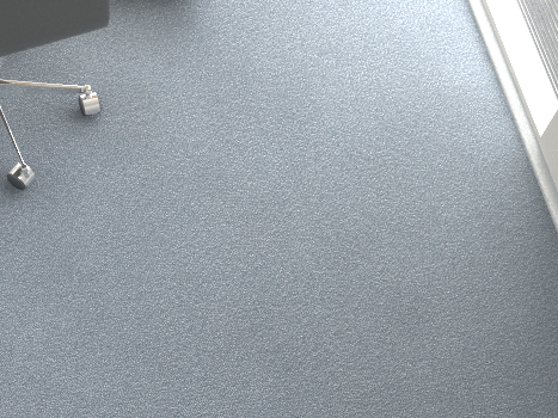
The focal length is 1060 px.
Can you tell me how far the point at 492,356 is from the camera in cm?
272

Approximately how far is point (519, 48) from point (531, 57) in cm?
5

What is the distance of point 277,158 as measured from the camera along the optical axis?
2.95 m

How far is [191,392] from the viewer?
2.55 m

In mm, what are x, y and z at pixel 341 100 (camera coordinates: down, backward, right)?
(-308, -3089, 179)

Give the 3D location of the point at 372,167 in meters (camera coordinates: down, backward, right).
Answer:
(-0.11, -2.98, 0.26)

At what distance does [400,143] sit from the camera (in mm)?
3037

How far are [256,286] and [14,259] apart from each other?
2.02 feet

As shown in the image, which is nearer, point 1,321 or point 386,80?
point 1,321

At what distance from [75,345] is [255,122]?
838mm

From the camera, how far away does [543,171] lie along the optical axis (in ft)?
9.92

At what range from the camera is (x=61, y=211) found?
277cm

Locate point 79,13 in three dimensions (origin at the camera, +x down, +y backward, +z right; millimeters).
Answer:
(-428, -2385, -440)

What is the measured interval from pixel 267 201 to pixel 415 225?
1.34 ft

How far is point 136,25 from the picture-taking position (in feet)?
10.3

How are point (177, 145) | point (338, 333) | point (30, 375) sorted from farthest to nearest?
point (177, 145) > point (338, 333) > point (30, 375)

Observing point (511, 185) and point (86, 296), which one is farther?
point (511, 185)

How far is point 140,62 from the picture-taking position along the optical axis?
3.06 meters

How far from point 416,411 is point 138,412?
0.69 metres

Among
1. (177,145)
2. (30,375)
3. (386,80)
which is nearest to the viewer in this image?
(30,375)

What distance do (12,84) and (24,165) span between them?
0.24 m

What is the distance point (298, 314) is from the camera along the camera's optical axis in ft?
8.87

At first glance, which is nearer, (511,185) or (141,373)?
(141,373)
